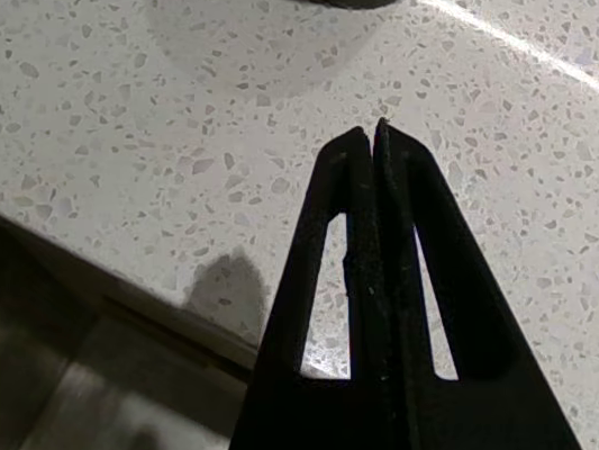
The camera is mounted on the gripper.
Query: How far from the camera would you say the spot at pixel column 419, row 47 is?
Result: 0.267 m
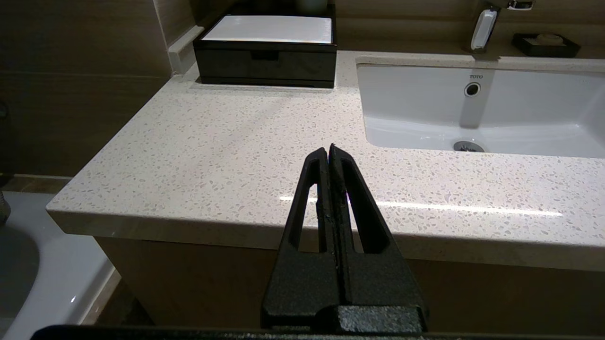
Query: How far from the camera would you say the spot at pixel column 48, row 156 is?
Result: 0.684 m
